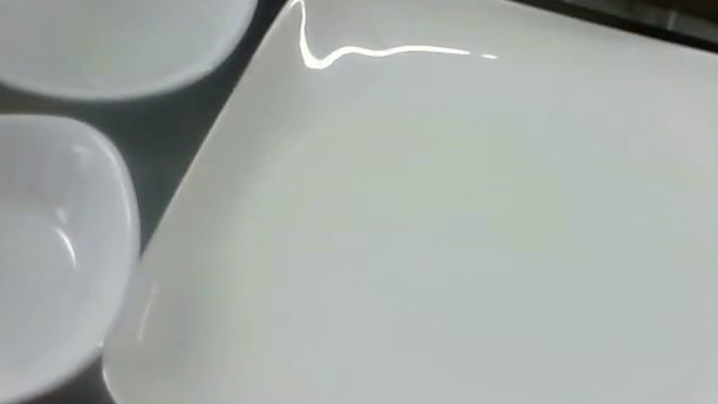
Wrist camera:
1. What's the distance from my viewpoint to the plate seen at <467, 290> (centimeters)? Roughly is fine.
43 centimeters
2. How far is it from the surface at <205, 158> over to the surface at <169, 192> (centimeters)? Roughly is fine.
2 centimeters
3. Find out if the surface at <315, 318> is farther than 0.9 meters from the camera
No
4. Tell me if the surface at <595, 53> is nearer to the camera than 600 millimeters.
Yes
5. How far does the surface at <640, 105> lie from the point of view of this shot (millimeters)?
465 millimeters
